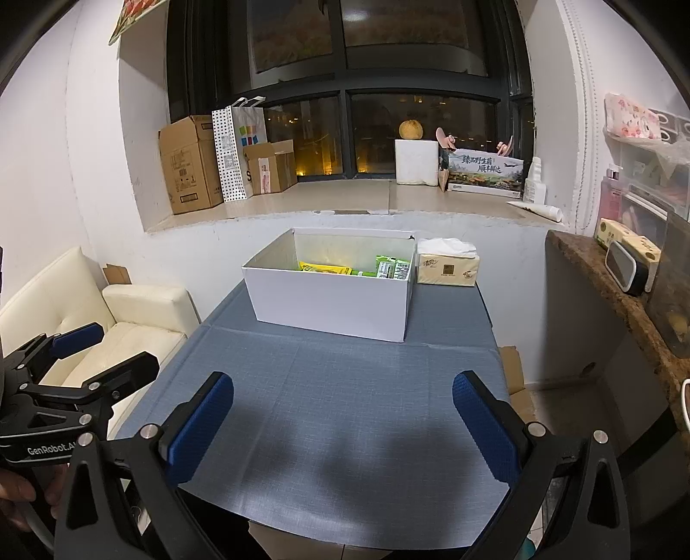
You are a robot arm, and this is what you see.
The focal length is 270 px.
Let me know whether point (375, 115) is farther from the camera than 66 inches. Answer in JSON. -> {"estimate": false}
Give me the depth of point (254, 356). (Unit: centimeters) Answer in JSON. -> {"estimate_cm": 42.5}
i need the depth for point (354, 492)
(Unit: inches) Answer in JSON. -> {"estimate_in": 9.2}
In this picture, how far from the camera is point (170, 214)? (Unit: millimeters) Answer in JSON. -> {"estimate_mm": 943}
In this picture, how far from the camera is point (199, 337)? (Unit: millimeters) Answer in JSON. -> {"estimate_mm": 474}
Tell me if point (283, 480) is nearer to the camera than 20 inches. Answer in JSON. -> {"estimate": true}
